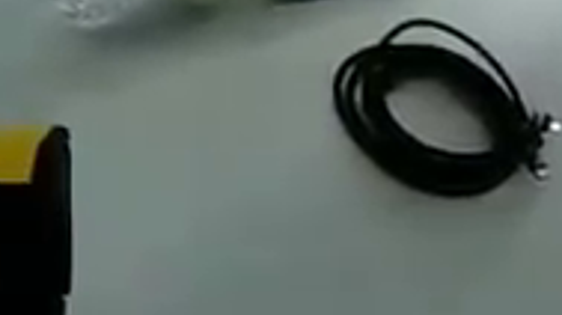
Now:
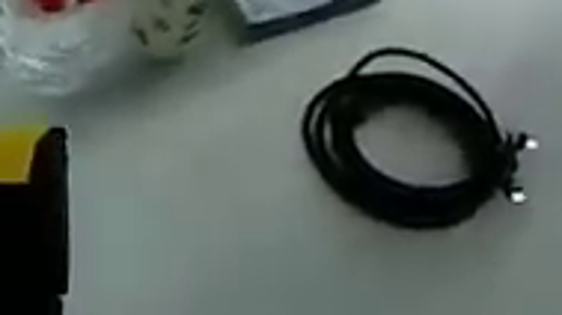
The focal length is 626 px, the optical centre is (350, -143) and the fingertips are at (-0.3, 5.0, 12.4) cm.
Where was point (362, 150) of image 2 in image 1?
[394, 114]
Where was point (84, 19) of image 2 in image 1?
out of view
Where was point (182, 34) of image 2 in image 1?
out of view
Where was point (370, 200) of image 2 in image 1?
[399, 163]
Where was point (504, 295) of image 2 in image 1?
[522, 269]
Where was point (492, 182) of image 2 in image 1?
[516, 158]
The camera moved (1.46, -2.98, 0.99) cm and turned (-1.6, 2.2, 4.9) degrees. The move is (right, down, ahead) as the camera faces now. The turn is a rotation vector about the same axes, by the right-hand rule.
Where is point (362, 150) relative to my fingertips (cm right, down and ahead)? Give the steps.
Match in image 1: (394, 114)
Lens distortion: too large to triangulate
Depth ~ 30.8 cm
Right of the camera ~ 0.7 cm
Down from the camera ~ 15.6 cm
Offset = (right, down, depth) - fingertips = (0.7, 15.6, 30.8) - (-0.3, 5.0, 12.4) = (1.0, 10.6, 18.4) cm
Between the fingers? no
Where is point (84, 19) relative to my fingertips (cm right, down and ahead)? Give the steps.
Match in image 1: out of view, so can't triangulate
Depth ~ 25.7 cm
Right of the camera ~ -11.9 cm
Down from the camera ~ 7.3 cm
Offset = (right, down, depth) - fingertips = (-11.9, 7.3, 25.7) - (-0.3, 5.0, 12.4) = (-11.6, 2.3, 13.3) cm
Between the fingers? no
